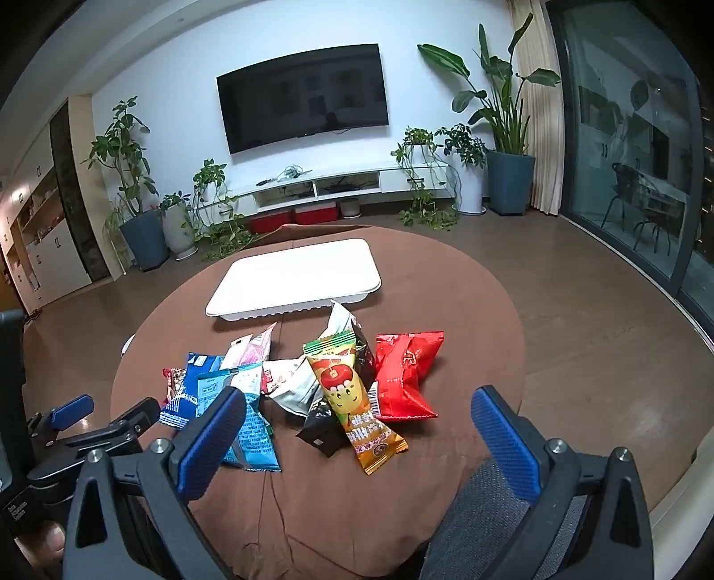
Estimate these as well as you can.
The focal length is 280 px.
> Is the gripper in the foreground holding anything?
No, its jaws are open and don't appear to be holding anything.
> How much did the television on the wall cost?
I can't tell the television's price from the photo.
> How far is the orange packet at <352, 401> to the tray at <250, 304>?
27.9 centimetres
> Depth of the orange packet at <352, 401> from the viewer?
19.3 centimetres
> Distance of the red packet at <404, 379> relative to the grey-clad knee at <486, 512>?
13.5 centimetres
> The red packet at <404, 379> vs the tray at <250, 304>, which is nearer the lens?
The red packet
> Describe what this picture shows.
A gripper with blue pads reaches over a round table with a brown cover that holds colourful packets and a white tray, in a living room with a wall-mounted television and potted plants.
